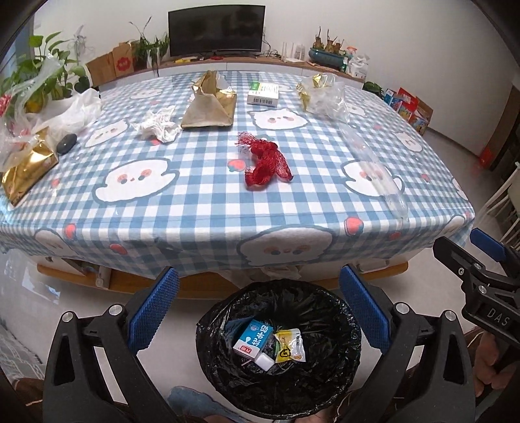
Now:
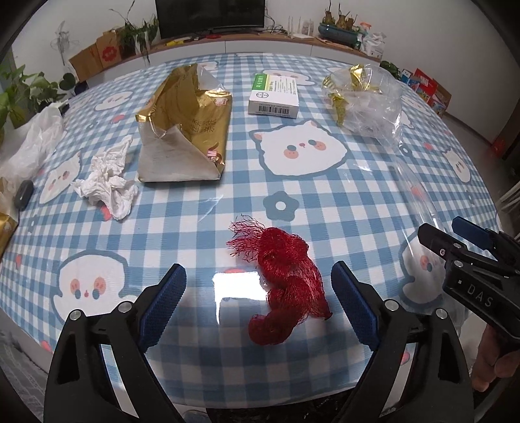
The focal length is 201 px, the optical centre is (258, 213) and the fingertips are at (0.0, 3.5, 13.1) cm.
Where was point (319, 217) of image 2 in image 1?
[286, 144]
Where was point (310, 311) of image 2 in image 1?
[279, 171]
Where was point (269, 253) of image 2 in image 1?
[256, 143]
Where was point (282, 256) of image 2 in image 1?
[264, 148]
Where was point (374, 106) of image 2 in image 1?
[327, 96]
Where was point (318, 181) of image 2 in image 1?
[287, 132]
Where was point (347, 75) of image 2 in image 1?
[311, 81]
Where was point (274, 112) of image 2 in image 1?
[263, 102]
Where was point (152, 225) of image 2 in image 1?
[189, 145]
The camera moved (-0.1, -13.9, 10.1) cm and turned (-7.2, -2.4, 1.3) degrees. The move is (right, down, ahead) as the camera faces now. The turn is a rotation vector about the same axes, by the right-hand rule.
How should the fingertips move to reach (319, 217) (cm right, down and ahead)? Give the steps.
Same point in image 1: (286, 144)
Lens distortion: small
With the camera's turn undone = (286, 144) rotated by (7.2, 2.4, -1.3) degrees = (294, 113)
Shift in y = 113 - 217 = -104 px
Pixels from centre = 113 - 213 = -100 px
Depth = (focal length × move down - pixels from centre × move ahead) / shift = (201 × (-13.9) - (-100) × 10.1) / (-104) = (-2793.9 - (-1010)) / (-104) = -1783.9 / (-104) = 17.2 cm
Right of the camera ≈ 5.4 cm
Down from the camera ≈ 0.3 cm
From the fingertips = (right, down, depth) - fingertips = (5.4, 0.3, 17.2) - (0.0, 3.5, 13.1) = (5.4, -3.2, 4.1) cm
Between the fingers? no
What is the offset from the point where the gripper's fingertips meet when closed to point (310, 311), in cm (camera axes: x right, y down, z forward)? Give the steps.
Same point in image 1: (279, 171)
Lens distortion: too large to triangulate
Depth ≈ 11.6 cm
Right of the camera ≈ 3.4 cm
Down from the camera ≈ 6.4 cm
From the fingertips = (right, down, depth) - fingertips = (3.4, 6.4, 11.6) - (0.0, 3.5, 13.1) = (3.4, 2.9, -1.5) cm
Between the fingers? no
